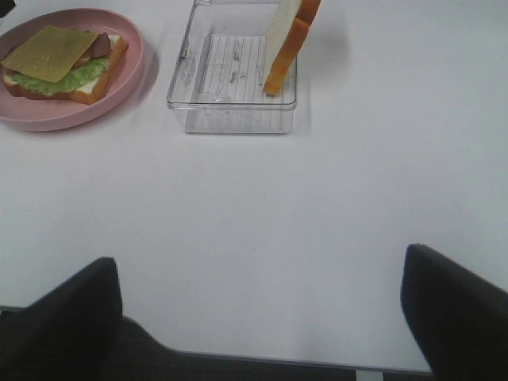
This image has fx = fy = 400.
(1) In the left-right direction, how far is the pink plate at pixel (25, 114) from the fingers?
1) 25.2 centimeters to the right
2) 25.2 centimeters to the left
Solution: 2
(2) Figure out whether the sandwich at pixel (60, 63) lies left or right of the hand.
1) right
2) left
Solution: 2
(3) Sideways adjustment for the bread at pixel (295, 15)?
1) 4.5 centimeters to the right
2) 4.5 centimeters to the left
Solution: 1
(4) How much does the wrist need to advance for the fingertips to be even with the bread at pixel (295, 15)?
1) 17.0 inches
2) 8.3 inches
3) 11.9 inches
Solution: 3
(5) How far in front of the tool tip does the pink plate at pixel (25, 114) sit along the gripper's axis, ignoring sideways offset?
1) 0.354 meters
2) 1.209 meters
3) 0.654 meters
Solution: 1
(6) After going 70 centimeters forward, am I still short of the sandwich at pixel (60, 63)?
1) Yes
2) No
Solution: 2
